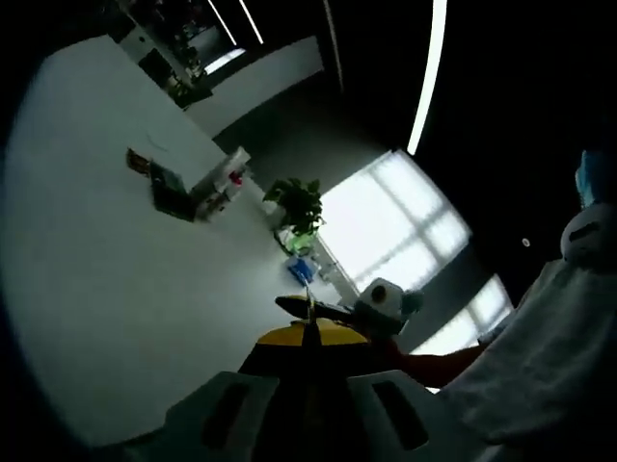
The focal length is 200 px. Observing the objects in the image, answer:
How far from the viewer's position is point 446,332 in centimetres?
196.8

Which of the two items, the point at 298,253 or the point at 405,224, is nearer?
the point at 298,253

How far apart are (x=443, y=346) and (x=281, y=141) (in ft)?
12.355

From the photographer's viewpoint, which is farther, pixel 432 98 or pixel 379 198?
pixel 379 198

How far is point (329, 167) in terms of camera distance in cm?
277.7

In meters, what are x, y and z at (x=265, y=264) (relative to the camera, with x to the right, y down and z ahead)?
(-0.157, 0.111, 0.670)

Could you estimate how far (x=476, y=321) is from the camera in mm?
1886

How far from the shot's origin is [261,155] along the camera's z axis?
298.1 centimetres

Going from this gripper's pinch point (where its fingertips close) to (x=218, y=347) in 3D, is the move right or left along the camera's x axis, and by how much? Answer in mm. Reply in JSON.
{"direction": "left", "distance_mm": 134}

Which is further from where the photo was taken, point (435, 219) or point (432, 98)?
point (435, 219)

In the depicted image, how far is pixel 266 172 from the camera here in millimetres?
2909

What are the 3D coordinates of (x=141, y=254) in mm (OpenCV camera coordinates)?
(-236, 32, 207)

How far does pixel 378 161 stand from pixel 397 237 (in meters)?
1.148

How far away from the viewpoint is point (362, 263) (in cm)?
246.2

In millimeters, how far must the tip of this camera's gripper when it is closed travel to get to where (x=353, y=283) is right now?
2421

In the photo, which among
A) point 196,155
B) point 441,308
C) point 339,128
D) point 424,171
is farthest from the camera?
point 339,128

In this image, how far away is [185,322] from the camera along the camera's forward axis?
21.6 centimetres

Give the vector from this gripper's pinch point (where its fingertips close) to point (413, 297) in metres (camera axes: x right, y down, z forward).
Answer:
(0.141, 0.041, 0.121)

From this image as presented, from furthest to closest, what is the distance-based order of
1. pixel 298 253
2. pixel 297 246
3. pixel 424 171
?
pixel 424 171
pixel 297 246
pixel 298 253

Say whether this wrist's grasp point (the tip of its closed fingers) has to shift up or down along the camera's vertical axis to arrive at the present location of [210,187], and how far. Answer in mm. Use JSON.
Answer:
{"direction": "up", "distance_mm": 148}

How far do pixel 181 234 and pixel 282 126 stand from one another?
3.228m

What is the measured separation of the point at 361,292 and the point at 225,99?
122.36 inches

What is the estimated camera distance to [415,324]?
2100mm

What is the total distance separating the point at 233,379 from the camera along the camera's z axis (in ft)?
0.166

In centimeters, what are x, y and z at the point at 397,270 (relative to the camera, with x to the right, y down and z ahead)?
(105.4, 49.3, 234.4)

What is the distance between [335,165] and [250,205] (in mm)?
2048

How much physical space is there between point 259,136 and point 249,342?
3351 mm
